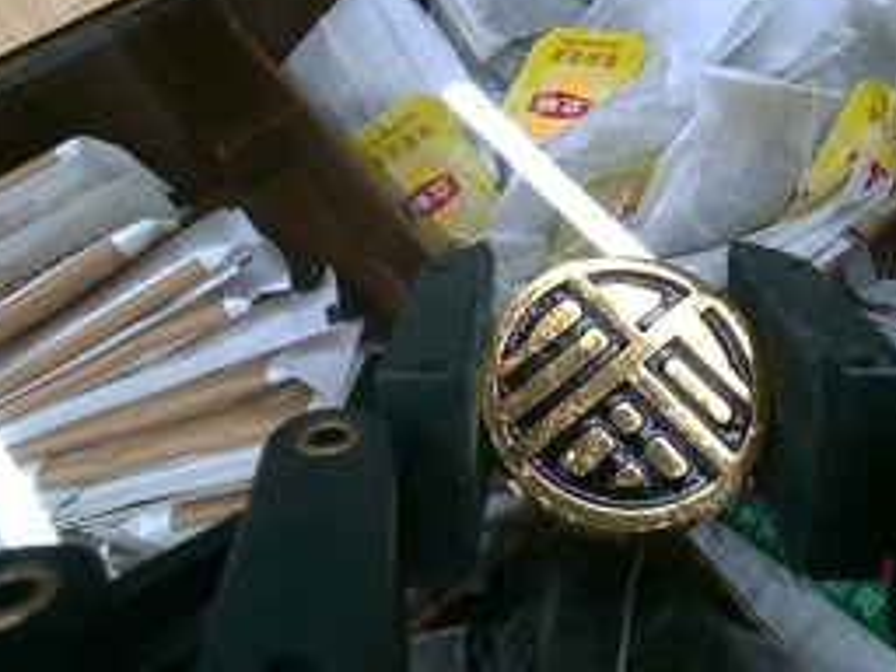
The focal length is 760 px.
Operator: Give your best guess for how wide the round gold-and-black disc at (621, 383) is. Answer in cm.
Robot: 2.8
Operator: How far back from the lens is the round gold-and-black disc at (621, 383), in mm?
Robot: 74
